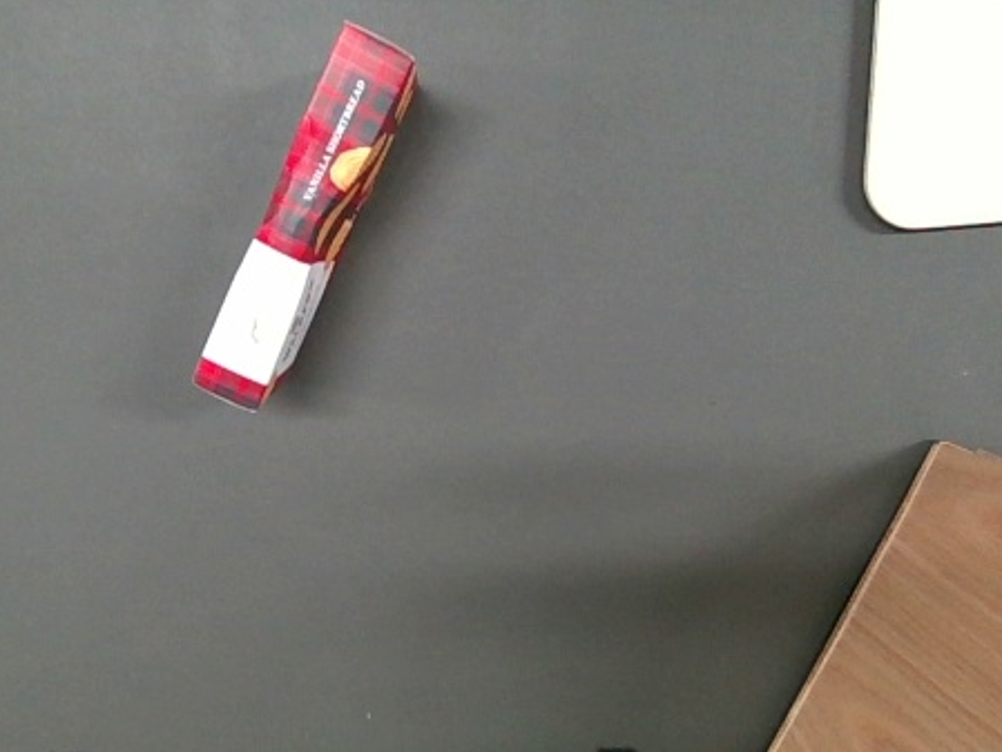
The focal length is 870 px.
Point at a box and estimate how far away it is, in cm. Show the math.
Position in the image: (347, 128)
Edges: (229, 400), (386, 40)
Size in the image = sqrt((386 - 229)^2 + (400 - 40)^2) = 393 px
True size: about 21.9 cm
Distance = focal length * true size / size in the image = 870 * 21.9 / 393 = 48.5 cm
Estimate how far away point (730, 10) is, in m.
0.523
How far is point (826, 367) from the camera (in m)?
0.589
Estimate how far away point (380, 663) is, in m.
0.665
